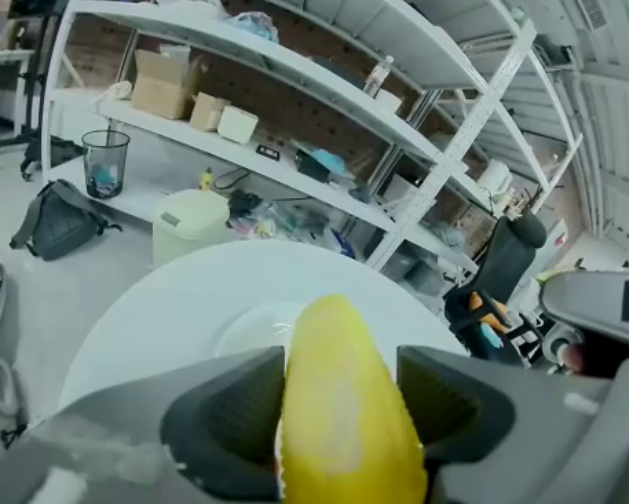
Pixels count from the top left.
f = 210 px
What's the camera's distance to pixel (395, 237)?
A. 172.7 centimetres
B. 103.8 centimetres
B
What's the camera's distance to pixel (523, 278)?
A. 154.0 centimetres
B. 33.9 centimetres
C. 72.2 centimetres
A
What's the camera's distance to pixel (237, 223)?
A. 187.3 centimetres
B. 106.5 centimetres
B
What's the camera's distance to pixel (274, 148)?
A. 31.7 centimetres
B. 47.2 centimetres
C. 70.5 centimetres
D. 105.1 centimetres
D
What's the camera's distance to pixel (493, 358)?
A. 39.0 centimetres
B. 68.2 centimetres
B
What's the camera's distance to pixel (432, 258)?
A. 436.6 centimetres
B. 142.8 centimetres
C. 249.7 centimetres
B
